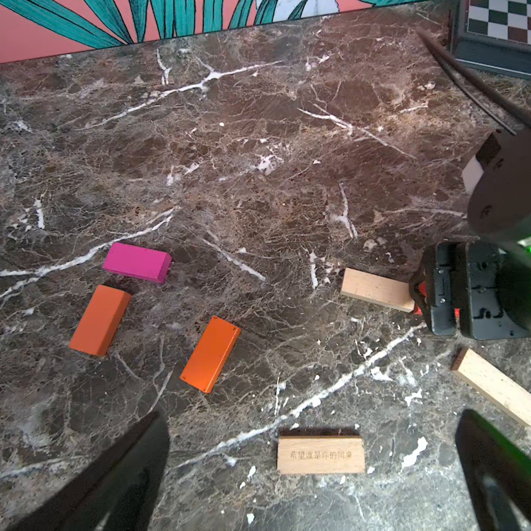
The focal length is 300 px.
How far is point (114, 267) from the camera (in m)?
0.307
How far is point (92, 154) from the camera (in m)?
0.372
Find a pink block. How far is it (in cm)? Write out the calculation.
Pixel: (132, 260)
Opposite edges: (107, 254), (167, 269)
Span in pixels = √((167 - 107)² + (269 - 254)²) = 62 px
Physical span ≈ 6.5 cm
Distance from the camera = focal length × physical span / span in pixels = 300 × 6.5 / 62 = 31.5 cm
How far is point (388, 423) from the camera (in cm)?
27.7
